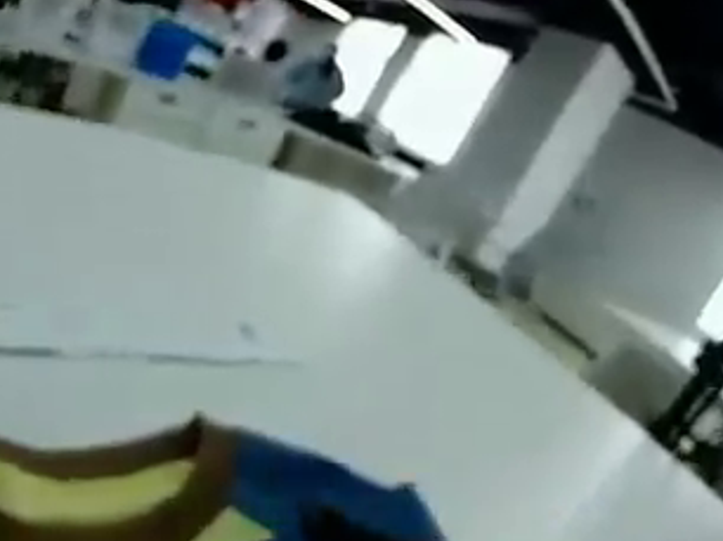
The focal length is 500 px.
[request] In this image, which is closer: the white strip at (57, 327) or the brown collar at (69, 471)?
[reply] the brown collar
